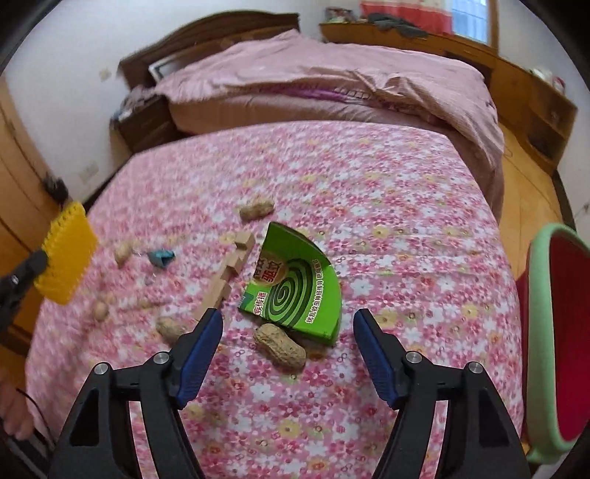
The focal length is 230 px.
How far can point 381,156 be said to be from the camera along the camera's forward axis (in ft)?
0.708

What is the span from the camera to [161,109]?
119.3 cm

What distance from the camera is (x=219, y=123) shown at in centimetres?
101.5

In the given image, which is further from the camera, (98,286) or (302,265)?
(98,286)

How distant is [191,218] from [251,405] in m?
0.171

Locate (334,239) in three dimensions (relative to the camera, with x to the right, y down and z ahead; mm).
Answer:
(32, -9, 165)

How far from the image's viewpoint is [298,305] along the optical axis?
0.124 metres

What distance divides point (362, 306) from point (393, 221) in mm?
74

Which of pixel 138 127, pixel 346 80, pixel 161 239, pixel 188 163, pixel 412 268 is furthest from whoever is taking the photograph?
pixel 138 127

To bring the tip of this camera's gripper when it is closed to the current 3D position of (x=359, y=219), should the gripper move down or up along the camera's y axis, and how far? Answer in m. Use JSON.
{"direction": "up", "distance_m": 0.062}

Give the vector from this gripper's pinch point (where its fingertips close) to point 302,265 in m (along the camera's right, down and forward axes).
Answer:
(0.006, -0.029, 0.002)

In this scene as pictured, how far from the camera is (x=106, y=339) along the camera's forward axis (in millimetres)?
145

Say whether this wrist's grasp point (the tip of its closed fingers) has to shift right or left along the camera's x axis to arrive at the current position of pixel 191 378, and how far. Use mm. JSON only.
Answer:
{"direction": "left", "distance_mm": 38}

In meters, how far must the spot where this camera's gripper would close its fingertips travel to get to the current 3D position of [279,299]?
0.012

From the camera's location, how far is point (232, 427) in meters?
0.101

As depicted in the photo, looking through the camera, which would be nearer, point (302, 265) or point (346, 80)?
point (302, 265)

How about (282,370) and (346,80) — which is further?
(346,80)

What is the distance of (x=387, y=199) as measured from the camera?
0.178 metres

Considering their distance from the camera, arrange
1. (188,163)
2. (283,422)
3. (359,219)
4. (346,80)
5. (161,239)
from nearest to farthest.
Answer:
1. (283,422)
2. (359,219)
3. (161,239)
4. (188,163)
5. (346,80)

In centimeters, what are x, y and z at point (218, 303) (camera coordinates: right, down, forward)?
(-4.7, 3.3, 14.3)

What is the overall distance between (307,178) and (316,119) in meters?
0.571

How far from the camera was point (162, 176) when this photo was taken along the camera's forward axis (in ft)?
0.893

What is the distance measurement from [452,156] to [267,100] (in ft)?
2.512

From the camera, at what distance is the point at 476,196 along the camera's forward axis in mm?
165

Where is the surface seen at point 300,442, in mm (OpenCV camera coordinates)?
(6, 105, 93)

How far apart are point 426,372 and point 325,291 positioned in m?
0.070

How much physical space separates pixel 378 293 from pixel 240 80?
44.20 inches
